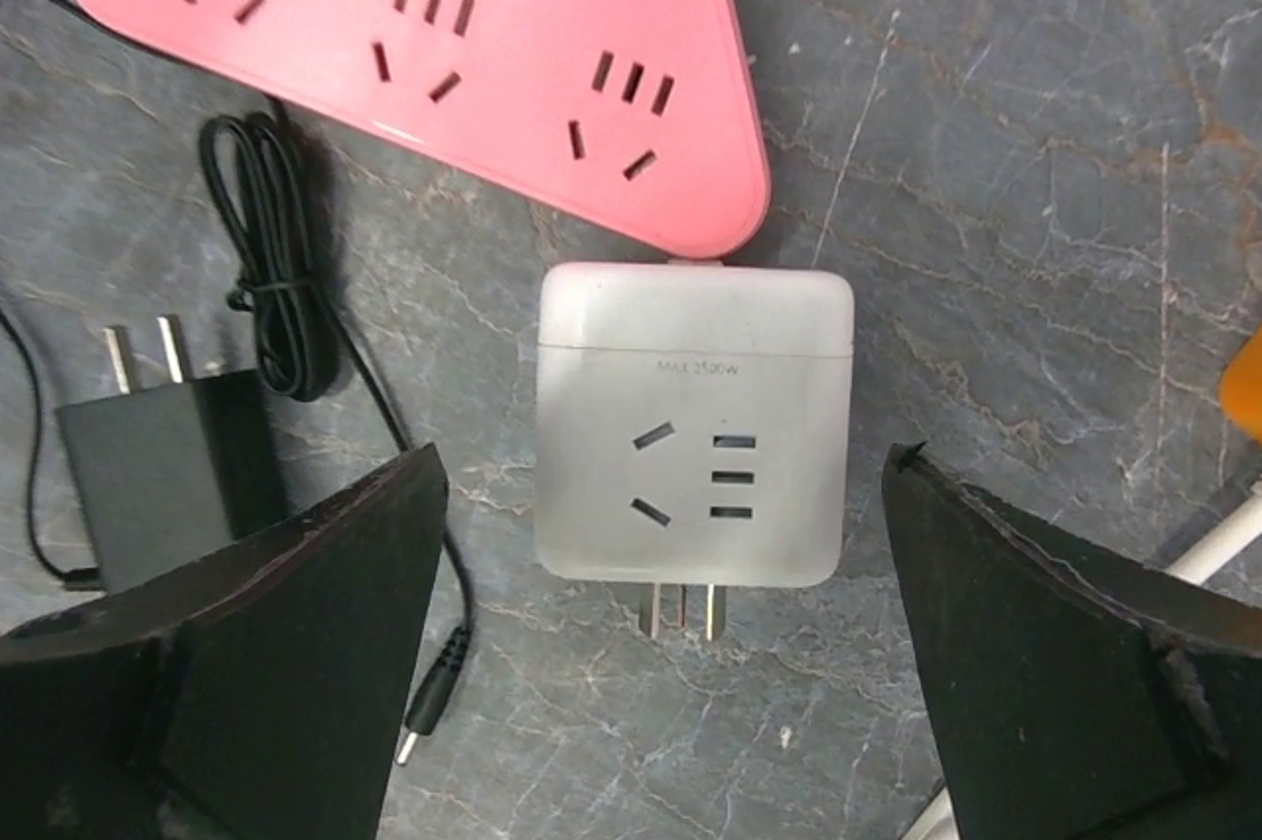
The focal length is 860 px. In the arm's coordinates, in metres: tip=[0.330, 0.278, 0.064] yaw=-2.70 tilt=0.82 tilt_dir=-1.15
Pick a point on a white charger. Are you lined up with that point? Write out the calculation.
White charger: pixel (691, 351)
Spot straight below the gripper: (663, 464)
Offset right in the image ≈ 0.005 m
Offset up in the image ≈ 0.020 m
Image right, in the arm's axes = (cos(yaw), sin(yaw)) = (cos(-2.70), sin(-2.70)) = (-0.904, -0.427)
Image up, in the arm's axes = (-sin(yaw), cos(yaw)) = (0.427, -0.904)
Move = offset right × image right + offset up × image up = 0.005 × (-0.904, -0.427) + 0.020 × (0.427, -0.904) = (0.004, -0.020) m
Target = tip + move = (0.330, 0.278) + (0.004, -0.020) = (0.334, 0.258) m
Distance to move = √(0.004² + (-0.020)²) = 0.02040 m
Lined up (within 0.02 m)? 0.02040 ≥ 0.02, so no
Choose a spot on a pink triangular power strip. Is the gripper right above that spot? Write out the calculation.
Pink triangular power strip: pixel (505, 26)
Spot straight below the gripper: (663, 464)
Offset right in the image ≈ -0.030 m
Offset up in the image ≈ 0.083 m
Image right, in the arm's axes = (cos(yaw), sin(yaw)) = (cos(-2.70), sin(-2.70)) = (-0.904, -0.427)
Image up, in the arm's axes = (-sin(yaw), cos(yaw)) = (0.427, -0.904)
Move = offset right × image right + offset up × image up = -0.030 × (-0.904, -0.427) + 0.083 × (0.427, -0.904) = (0.063, -0.062) m
Target = tip + move = (0.330, 0.278) + (0.063, -0.062) = (0.393, 0.216) m
Distance to move = √(0.063² + (-0.062)²) = 0.088 m
Lined up (within 0.02 m)? 0.088 ≥ 0.02, so no
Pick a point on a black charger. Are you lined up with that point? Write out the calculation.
Black charger: pixel (174, 464)
Spot straight below the gripper: (663, 464)
Offset right in the image ≈ -0.105 m
Offset up in the image ≈ -0.006 m
Image right, in the arm's axes = (cos(yaw), sin(yaw)) = (cos(-2.70), sin(-2.70)) = (-0.904, -0.427)
Image up, in the arm's axes = (-sin(yaw), cos(yaw)) = (0.427, -0.904)
Move = offset right × image right + offset up × image up = -0.105 × (-0.904, -0.427) + (-0.006) × (0.427, -0.904) = (0.092, 0.050) m
Target = tip + move = (0.330, 0.278) + (0.092, 0.050) = (0.422, 0.328) m
Distance to move = √(0.092² + 0.050²) = 0.105 m
Lined up (within 0.02 m)? 0.105 ≥ 0.02, so no
